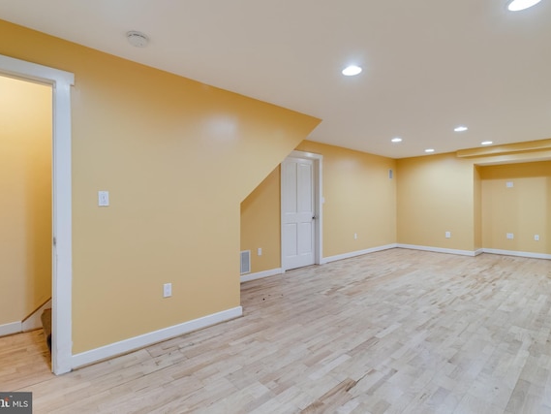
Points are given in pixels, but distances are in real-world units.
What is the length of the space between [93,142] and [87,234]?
712 mm

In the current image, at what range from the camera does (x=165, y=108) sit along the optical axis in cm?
246

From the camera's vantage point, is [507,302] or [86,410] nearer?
[86,410]

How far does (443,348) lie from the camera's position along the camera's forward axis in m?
2.35

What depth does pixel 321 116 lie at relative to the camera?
3735 mm

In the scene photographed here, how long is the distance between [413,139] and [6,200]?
19.1 ft

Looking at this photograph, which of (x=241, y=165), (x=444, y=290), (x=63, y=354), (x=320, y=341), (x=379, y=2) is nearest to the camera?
(x=379, y=2)

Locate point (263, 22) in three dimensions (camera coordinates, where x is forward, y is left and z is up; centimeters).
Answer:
(180, 8, 122)

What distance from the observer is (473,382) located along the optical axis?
1905 millimetres

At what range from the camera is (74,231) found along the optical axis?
2.03m

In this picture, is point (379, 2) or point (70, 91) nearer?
point (379, 2)

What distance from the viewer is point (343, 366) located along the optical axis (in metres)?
2.10

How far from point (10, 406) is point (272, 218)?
3501 millimetres

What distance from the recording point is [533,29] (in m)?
1.85

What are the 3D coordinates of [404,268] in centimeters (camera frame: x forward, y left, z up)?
(516, -244, -115)

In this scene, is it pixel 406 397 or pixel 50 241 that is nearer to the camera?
pixel 406 397

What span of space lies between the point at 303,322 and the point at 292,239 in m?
2.20

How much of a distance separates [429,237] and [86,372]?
23.4 feet

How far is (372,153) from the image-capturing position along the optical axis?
6567 millimetres

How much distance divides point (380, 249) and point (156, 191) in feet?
19.4

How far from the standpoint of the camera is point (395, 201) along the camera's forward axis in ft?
24.3

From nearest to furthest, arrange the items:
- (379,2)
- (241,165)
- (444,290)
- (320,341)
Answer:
1. (379,2)
2. (320,341)
3. (241,165)
4. (444,290)

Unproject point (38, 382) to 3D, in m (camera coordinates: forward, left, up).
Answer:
(1.88, 1.65, -1.22)
